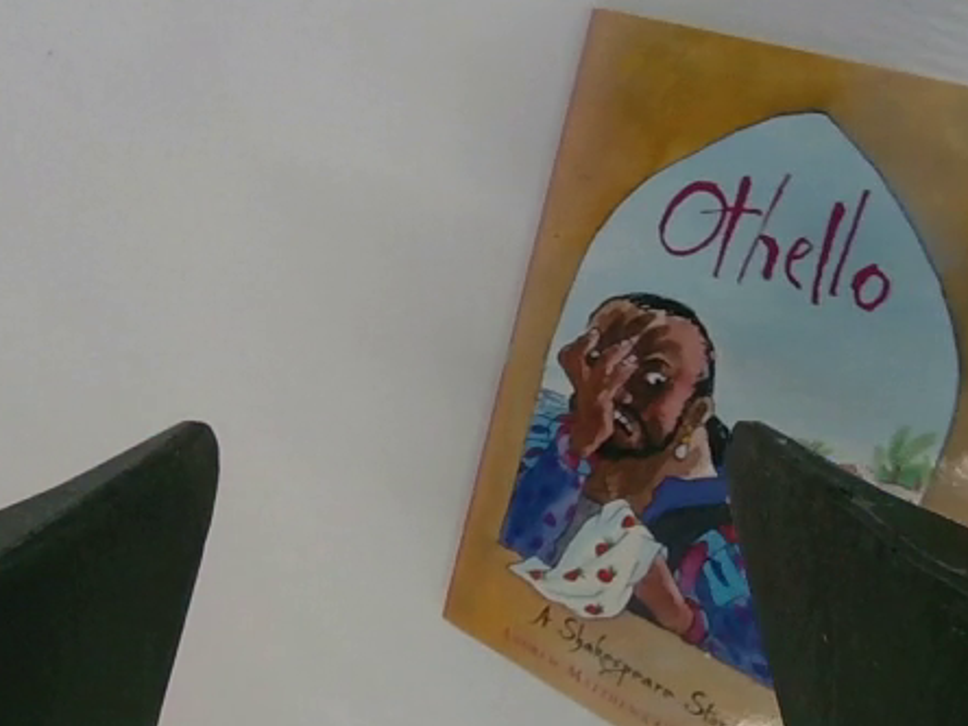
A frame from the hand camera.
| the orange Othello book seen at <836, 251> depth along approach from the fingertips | 2.6 inches. |
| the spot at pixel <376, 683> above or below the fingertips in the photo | Below. |
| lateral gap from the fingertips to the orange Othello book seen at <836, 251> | Right by 3.5 inches. |
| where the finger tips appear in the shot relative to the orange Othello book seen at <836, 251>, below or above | Below. |
